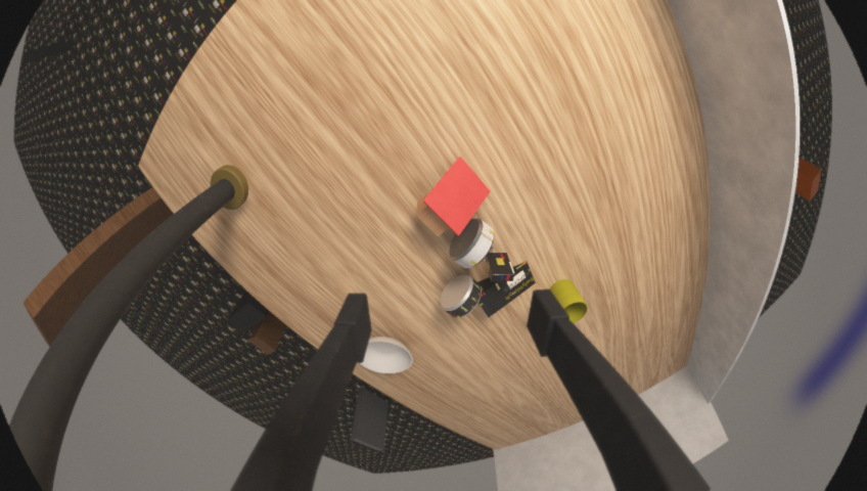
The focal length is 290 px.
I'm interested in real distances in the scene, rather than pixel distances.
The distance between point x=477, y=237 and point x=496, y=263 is 101 mm.
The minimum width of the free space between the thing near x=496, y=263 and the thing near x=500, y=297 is 26 mm.
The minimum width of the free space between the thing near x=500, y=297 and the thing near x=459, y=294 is 9 mm.
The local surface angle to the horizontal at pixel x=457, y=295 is 89°.
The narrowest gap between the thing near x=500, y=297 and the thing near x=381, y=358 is 215 mm.
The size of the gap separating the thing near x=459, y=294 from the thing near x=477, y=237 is 46 mm.
